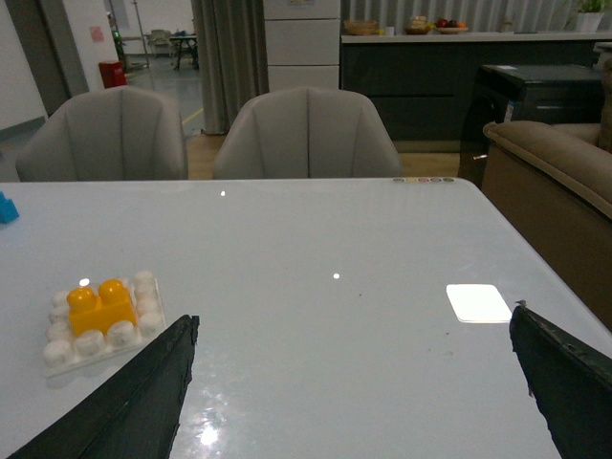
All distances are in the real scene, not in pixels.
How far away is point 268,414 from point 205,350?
0.375 ft

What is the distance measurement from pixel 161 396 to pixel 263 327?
40.0cm

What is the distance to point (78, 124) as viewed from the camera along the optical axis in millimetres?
1059

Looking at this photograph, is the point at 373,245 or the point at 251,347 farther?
the point at 373,245

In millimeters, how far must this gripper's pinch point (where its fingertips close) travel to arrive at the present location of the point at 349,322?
390

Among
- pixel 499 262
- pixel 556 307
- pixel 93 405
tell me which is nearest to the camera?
pixel 93 405

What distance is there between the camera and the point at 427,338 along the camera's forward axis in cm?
45.3

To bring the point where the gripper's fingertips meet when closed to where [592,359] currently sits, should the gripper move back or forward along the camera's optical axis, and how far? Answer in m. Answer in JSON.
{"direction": "back", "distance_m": 0.024}

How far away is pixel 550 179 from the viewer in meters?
1.253

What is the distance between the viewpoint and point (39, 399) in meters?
0.380

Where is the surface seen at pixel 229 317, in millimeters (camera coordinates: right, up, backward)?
(-99, -107, -486)

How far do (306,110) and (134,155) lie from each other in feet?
1.589

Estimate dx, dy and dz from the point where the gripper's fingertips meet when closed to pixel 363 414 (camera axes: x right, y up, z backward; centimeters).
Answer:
(4.8, -15.3, -26.7)

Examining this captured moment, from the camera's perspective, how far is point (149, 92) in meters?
1.035

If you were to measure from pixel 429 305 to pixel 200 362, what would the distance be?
0.977 feet

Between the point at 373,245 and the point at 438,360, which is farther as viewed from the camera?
the point at 373,245

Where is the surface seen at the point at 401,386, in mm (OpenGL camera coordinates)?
(98, -159, -393)

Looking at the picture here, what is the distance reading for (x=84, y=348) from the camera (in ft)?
1.331

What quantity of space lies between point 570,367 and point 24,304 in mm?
619

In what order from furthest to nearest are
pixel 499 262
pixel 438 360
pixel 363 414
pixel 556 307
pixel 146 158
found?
pixel 146 158
pixel 499 262
pixel 556 307
pixel 438 360
pixel 363 414

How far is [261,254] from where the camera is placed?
0.621 m

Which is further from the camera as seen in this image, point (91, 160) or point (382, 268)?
point (91, 160)

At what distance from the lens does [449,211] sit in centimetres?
74.8

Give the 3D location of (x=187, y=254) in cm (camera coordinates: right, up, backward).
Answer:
(-19.4, -3.4, -62.3)

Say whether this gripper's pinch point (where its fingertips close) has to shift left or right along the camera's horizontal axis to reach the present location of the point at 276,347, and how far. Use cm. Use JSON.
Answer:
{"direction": "left", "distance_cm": 4.2}

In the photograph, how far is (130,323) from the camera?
1.429 ft

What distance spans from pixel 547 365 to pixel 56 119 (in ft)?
4.239
